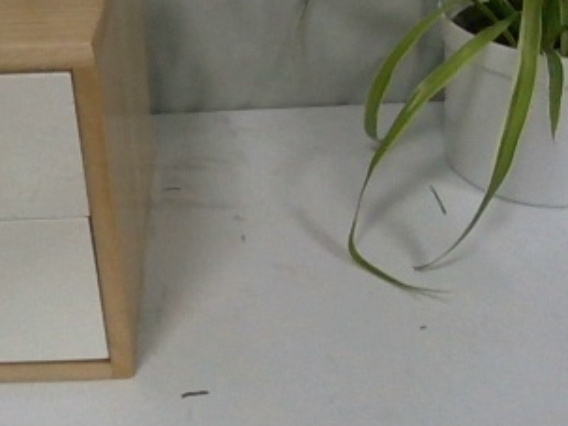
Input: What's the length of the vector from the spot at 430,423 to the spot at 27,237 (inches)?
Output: Approximately 9.6 inches.
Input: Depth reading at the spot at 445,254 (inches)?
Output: Approximately 21.8 inches.
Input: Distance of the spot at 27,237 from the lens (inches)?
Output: Approximately 14.5 inches.
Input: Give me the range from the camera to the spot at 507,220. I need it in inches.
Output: Approximately 23.5 inches.
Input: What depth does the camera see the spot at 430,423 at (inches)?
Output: Approximately 17.1 inches.
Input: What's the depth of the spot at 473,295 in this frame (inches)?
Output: Approximately 20.7 inches.
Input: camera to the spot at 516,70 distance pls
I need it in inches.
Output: Approximately 21.1 inches.
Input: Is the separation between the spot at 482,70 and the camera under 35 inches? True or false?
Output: True.
